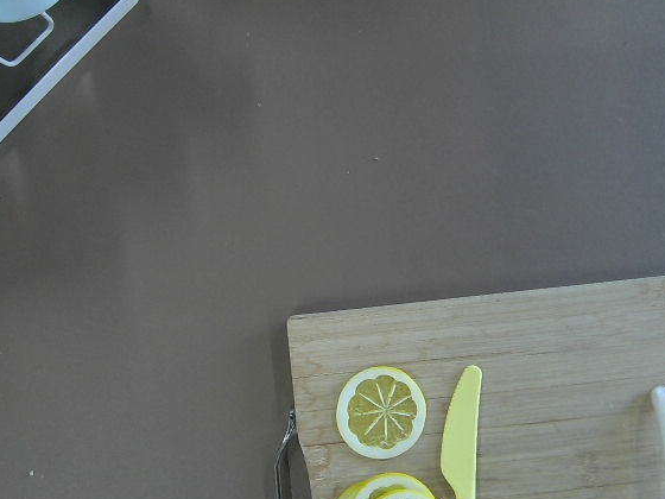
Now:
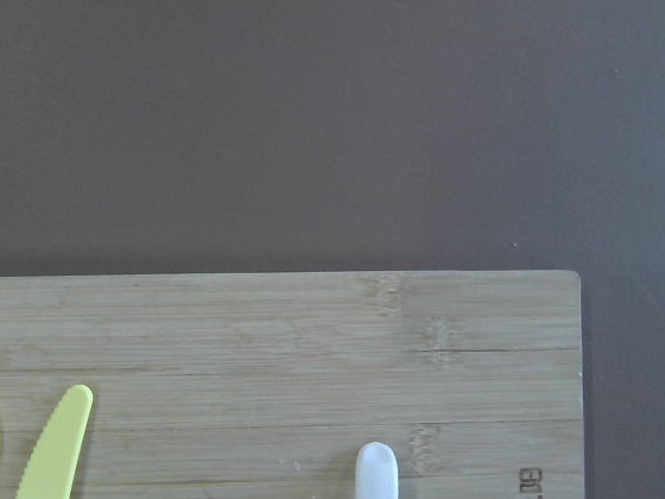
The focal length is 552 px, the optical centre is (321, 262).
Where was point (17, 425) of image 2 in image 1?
[436, 394]
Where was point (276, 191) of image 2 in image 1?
[565, 233]
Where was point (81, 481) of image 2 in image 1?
[479, 426]
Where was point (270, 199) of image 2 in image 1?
[562, 238]
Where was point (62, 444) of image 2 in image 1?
[467, 403]
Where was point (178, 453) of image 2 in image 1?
[536, 403]
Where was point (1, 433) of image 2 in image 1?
[427, 399]
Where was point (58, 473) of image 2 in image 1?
[468, 421]
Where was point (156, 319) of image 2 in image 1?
[512, 320]
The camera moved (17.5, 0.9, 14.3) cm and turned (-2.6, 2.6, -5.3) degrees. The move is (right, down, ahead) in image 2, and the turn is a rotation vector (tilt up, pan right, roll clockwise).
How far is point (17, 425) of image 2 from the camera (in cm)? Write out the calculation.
Same point in image 1: (436, 394)
Lens distortion: small
Without the rotation = (436, 394) rotated by (2.6, -2.6, 5.3) degrees = (398, 376)
Disparity in x = 398 − 17 = 381 px
Pixels from centre = 398 − 321 = 77 px
Depth = (focal length × move right − pixels from centre × move ahead) ÷ disparity = (552 × 17.5 − 77 × 14.3) ÷ 381 = (9660 − 1101.1) ÷ 381 = 8558.9 ÷ 381 = 22.5 cm
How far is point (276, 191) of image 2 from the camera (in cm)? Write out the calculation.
Same point in image 1: (565, 233)
Lens distortion: small
Without the rotation = (565, 233) rotated by (2.6, -2.6, 5.3) degrees = (539, 230)
Disparity in x = 539 − 276 = 263 px
Pixels from centre = 539 − 321 = 218 px
Depth = (focal length × move right − pixels from centre × move ahead) ÷ disparity = (552 × 17.5 − 218 × 14.3) ÷ 263 = (9660 − 3117.4) ÷ 263 = 6542.6 ÷ 263 = 24.9 cm
